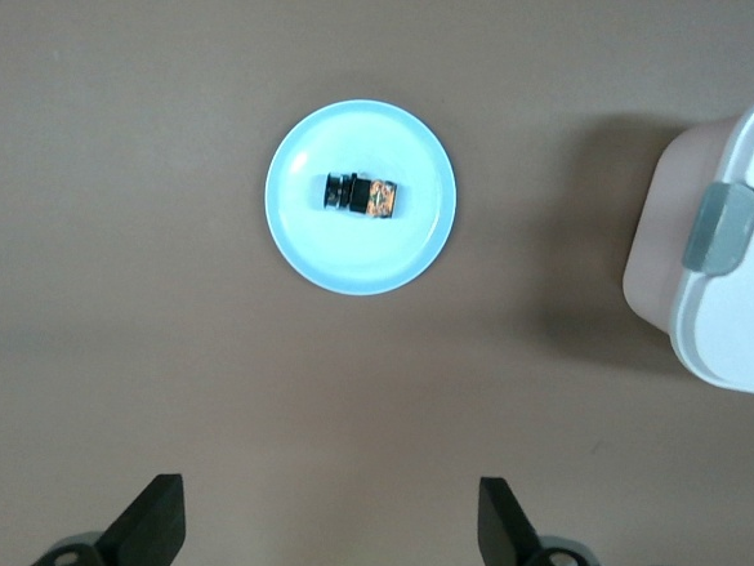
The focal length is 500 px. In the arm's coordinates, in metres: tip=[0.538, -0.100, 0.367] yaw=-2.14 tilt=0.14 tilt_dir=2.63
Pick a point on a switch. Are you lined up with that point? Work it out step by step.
Switch: at (361, 196)
Spot straight below the gripper: (349, 295)
Offset right in the image ≈ 0.014 m
Offset up in the image ≈ 0.099 m
Image right, in the arm's axes = (cos(yaw), sin(yaw)) = (cos(-2.14), sin(-2.14)) = (-0.539, -0.842)
Image up, in the arm's axes = (-sin(yaw), cos(yaw)) = (0.842, -0.539)
Move = offset right × image right + offset up × image up = 0.014 × (-0.539, -0.842) + 0.099 × (0.842, -0.539) = (0.076, -0.065) m
Target = tip + move = (0.538, -0.100) + (0.076, -0.065) = (0.614, -0.165) m
Distance to move = √(0.076² + (-0.065)²) = 0.100 m
Lined up (within 0.02 m)? 0.100 ≥ 0.02, so no
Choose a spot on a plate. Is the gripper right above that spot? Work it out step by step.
Plate: at (361, 252)
Spot straight below the gripper: (349, 295)
Offset right in the image ≈ 0.013 m
Offset up in the image ≈ 0.043 m
Image right, in the arm's axes = (cos(yaw), sin(yaw)) = (cos(-2.14), sin(-2.14)) = (-0.539, -0.842)
Image up, in the arm's axes = (-sin(yaw), cos(yaw)) = (0.842, -0.539)
Move = offset right × image right + offset up × image up = 0.013 × (-0.539, -0.842) + 0.043 × (0.842, -0.539) = (0.029, -0.034) m
Target = tip + move = (0.538, -0.100) + (0.029, -0.034) = (0.567, -0.134) m
Distance to move = √(0.029² + (-0.034)²) = 0.045 m
Lined up (within 0.02 m)? 0.045 ≥ 0.02, so no
